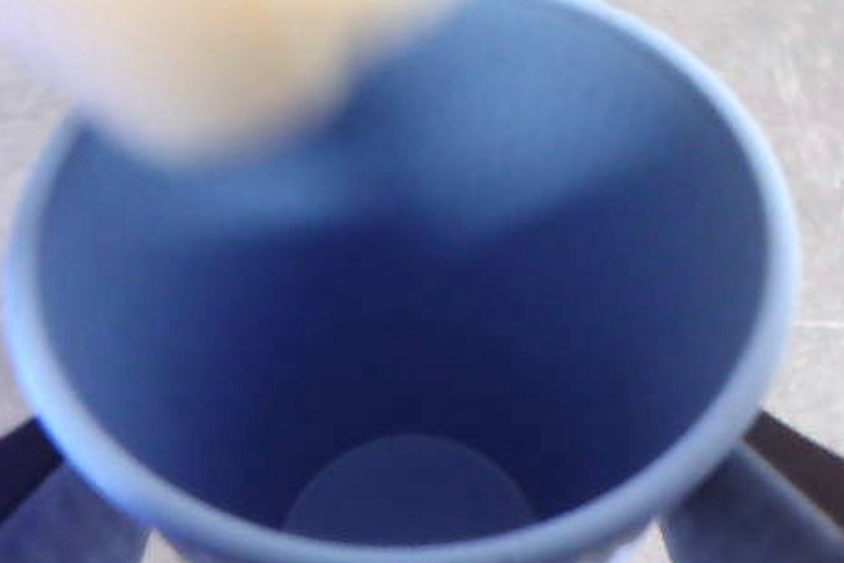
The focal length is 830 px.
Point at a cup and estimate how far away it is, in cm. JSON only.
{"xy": [452, 332], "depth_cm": 14.5}
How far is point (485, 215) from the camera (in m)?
0.124
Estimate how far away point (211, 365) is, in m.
0.120
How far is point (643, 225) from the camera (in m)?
0.102
